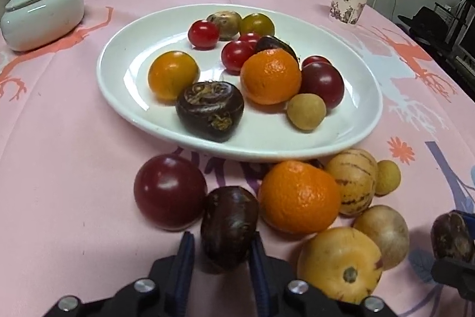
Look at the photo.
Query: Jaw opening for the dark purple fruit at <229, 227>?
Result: 1.0 inches.
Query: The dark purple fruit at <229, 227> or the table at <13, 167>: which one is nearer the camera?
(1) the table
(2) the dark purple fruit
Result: 2
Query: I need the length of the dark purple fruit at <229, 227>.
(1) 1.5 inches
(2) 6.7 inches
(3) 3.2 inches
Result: 1
